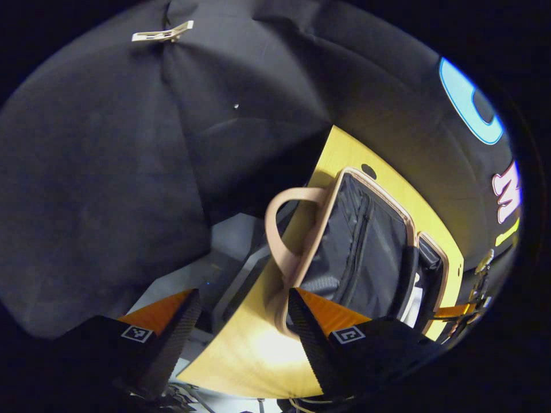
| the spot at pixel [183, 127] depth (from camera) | 31.9 cm |
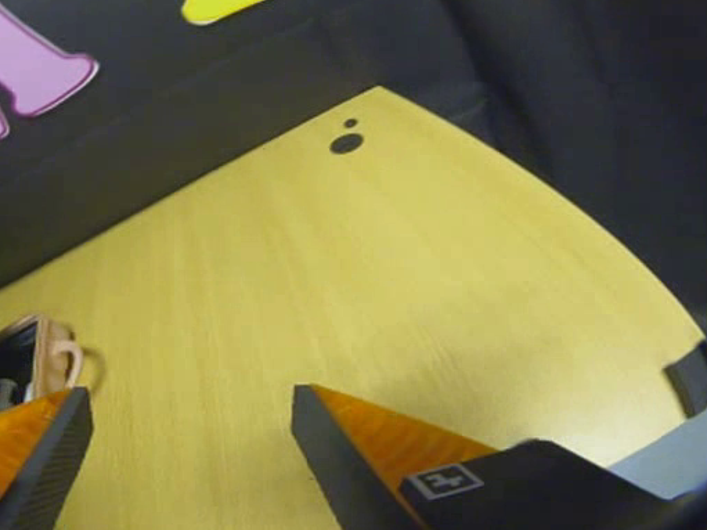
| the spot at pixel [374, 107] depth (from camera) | 64.6 cm |
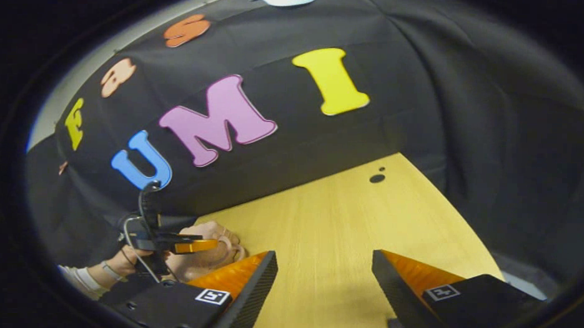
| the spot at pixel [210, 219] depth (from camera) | 86.7 cm |
